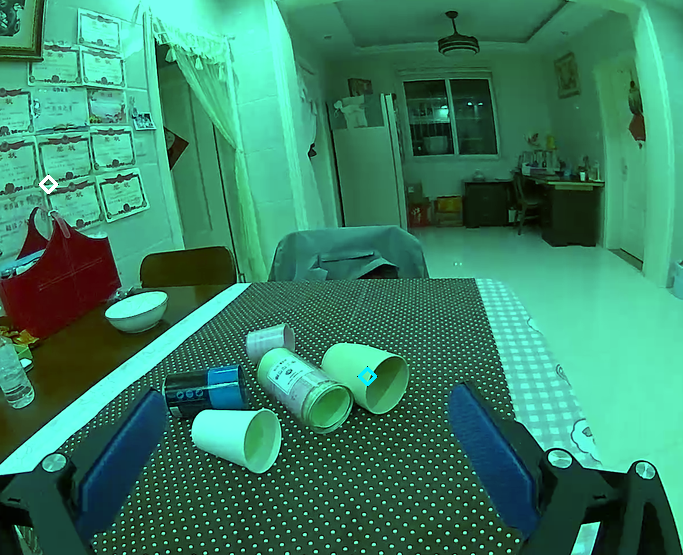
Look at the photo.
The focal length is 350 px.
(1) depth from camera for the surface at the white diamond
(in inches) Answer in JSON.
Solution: {"estimate_in": 35.6}
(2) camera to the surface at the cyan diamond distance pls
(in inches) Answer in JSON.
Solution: {"estimate_in": 15.8}
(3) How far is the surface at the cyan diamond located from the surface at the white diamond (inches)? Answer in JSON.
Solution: {"estimate_in": 49.1}
